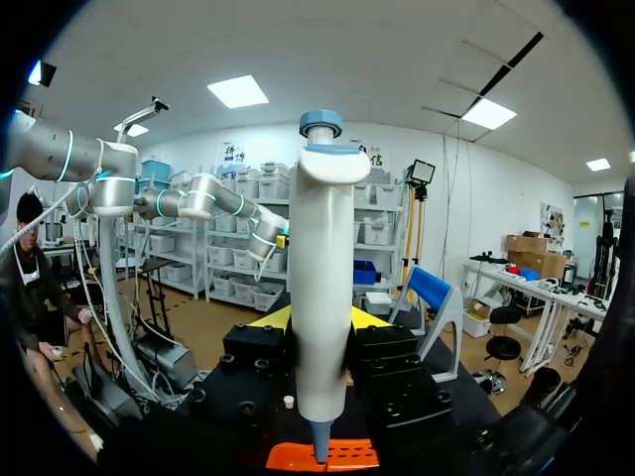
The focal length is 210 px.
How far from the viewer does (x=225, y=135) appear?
2.904 m

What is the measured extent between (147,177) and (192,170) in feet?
2.953

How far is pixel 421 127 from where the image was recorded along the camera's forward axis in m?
2.498

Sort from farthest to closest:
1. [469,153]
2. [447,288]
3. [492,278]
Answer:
[469,153], [492,278], [447,288]

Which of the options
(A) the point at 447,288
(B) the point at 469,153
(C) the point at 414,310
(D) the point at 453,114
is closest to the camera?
(A) the point at 447,288

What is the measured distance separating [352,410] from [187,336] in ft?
6.314

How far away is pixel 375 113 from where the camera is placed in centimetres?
237.9

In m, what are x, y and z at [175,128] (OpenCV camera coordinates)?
(-2.551, -1.801, 2.651)

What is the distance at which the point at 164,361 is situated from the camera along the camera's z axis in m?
0.747

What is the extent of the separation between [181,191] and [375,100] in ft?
7.520

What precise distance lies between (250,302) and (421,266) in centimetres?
228.5

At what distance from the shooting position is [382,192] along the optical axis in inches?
85.00

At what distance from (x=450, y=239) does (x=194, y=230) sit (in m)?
3.511

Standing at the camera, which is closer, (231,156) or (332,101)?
(332,101)

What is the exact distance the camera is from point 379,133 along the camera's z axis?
8.693 feet

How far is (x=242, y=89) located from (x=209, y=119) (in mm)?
1085

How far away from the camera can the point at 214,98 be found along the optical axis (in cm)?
202.5

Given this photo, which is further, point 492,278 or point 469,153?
point 469,153

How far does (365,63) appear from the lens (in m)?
1.454

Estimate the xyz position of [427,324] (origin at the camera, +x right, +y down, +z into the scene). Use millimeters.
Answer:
(442, 390, 734)

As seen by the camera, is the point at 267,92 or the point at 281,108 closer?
the point at 267,92

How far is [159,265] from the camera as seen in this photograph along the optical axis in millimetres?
1312

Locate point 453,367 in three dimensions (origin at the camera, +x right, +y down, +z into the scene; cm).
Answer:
(34.4, 35.3, 37.6)
